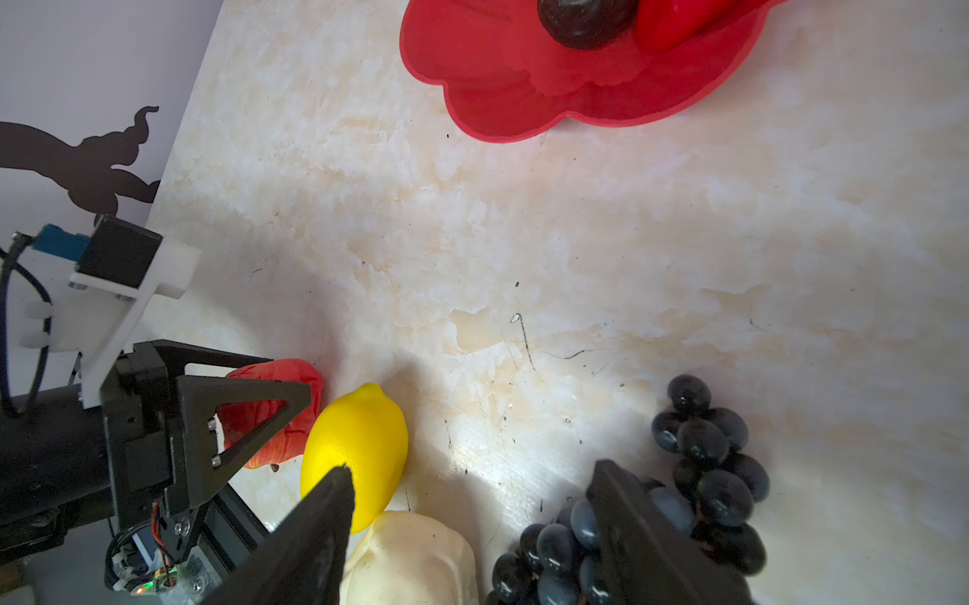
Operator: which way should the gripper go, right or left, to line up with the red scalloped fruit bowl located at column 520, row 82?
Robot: right
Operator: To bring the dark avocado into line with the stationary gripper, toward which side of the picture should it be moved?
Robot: left
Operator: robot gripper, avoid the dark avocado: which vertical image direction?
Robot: down
